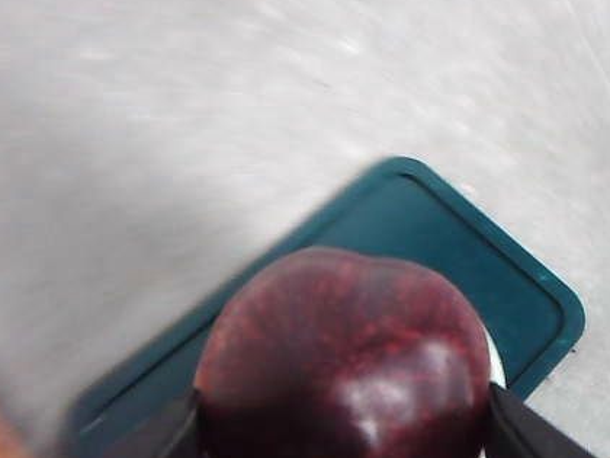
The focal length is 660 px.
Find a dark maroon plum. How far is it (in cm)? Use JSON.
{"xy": [343, 375], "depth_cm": 10.9}
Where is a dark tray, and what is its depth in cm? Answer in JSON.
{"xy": [401, 213], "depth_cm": 41.4}
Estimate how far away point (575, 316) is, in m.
0.385
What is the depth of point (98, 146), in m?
0.423
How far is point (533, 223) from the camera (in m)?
0.420
